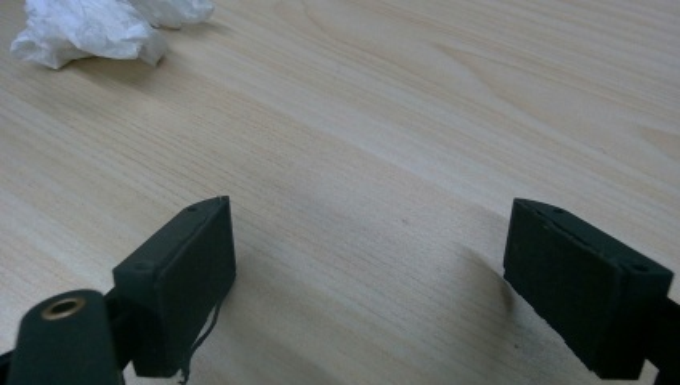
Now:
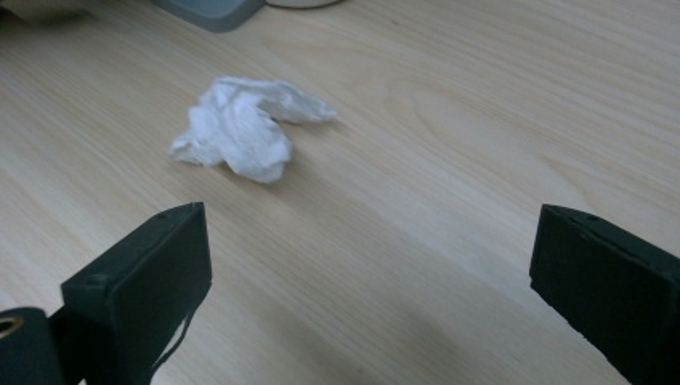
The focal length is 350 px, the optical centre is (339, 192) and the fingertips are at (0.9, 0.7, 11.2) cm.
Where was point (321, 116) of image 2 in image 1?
[195, 11]
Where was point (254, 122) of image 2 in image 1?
[106, 3]
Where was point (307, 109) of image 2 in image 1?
[178, 2]
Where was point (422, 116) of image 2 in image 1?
[312, 17]
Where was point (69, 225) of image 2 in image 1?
out of view
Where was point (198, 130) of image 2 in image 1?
[34, 8]
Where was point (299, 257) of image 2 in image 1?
[168, 147]
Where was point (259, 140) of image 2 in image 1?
[110, 19]
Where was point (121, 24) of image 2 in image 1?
out of view
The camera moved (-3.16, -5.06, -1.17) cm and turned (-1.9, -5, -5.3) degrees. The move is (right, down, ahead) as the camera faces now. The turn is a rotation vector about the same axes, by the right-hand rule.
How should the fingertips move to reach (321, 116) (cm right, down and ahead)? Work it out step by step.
In image 1: (195, 11)
Lens distortion: small
Without the rotation = (195, 11) rotated by (1.9, 5, 5.3) degrees = (245, -9)
Parallax in y = -9 - 116 = -125 px
Pixels from centre = -9 - 192 = -201 px
Depth = (focal length · move down - pixels from centre · move ahead) / parallax = (350 · (-5.06) - (-201) · (-1.17)) / (-125) = (-1771 - 235.17) / (-125) = -2006.17 / (-125) = 16.0 cm
Right of the camera = (x - centre x) · depth / focal length = (321 - 339) · 16.0 / 350 = -0.8 cm
Down from the camera = (y - centre y) · depth / focal length = (116 - 192) · 16.0 / 350 = -3.5 cm
Offset = (right, down, depth) - fingertips = (-0.8, -3.5, 16.0) - (0.9, 0.7, 11.2) = (-1.7, -4.2, 4.8) cm
Would closing now pinch that exact spot? no
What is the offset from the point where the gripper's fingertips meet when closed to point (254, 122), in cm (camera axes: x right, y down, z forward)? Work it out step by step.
In image 1: (106, 3)
Lens distortion: small
Without the rotation = (106, 3) rotated by (1.9, 5, 5.3) degrees = (162, -21)
Parallax in y = -21 - 122 = -143 px
Pixels from centre = -21 - 192 = -213 px
Depth = (focal length · move down - pixels from centre · move ahead) / parallax = (350 · (-5.06) - (-213) · (-1.17)) / (-143) = (-1771 - 249.21) / (-143) = -2020.21 / (-143) = 14.1 cm
Right of the camera = (x - centre x) · depth / focal length = (254 - 339) · 14.1 / 350 = -3.4 cm
Down from the camera = (y - centre y) · depth / focal length = (122 - 192) · 14.1 / 350 = -2.8 cm
Offset = (right, down, depth) - fingertips = (-3.4, -2.8, 14.1) - (0.9, 0.7, 11.2) = (-4.3, -3.5, 2.9) cm
Would closing now pinch that exact spot? no
